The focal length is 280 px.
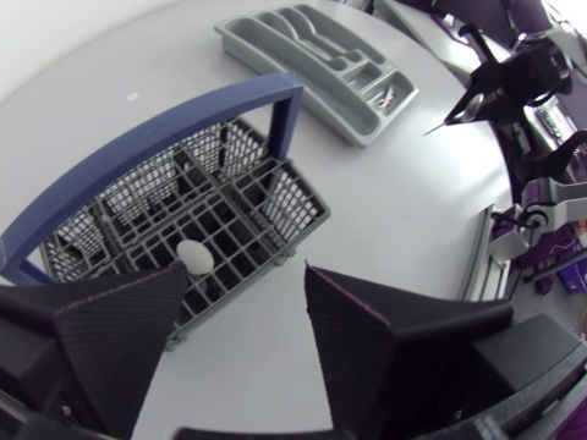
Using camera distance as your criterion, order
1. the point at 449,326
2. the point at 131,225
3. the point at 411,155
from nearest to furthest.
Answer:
the point at 449,326
the point at 131,225
the point at 411,155

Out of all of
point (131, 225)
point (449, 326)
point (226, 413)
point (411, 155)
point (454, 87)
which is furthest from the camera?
point (454, 87)

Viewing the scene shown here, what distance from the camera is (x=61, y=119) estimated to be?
31.7 centimetres

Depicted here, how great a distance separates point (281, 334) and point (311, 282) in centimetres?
22.2

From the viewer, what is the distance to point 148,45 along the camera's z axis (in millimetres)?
426

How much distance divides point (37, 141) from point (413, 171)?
64.7 cm

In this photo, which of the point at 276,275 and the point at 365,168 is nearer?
the point at 276,275

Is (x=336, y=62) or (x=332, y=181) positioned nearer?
(x=332, y=181)

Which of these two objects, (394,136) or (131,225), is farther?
(394,136)

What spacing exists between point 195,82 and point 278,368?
44.9 centimetres

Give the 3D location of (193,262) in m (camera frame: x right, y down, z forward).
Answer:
(-0.064, 0.028, 0.170)

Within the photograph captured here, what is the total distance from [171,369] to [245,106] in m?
0.271

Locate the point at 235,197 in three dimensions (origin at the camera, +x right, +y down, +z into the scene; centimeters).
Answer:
(-4.7, -1.8, 22.1)

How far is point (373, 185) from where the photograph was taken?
41.4cm

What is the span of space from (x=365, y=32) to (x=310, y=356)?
804 mm

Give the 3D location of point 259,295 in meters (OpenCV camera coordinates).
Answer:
(-0.037, 0.086, 0.308)

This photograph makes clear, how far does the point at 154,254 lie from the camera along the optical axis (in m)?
0.185

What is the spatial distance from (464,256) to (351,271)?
23.2 centimetres

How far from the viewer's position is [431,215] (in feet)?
1.392

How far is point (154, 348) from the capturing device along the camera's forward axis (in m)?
0.077

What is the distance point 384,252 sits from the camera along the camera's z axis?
14.71 inches

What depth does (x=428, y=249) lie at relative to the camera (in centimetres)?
39.7

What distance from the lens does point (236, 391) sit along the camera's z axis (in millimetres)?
257
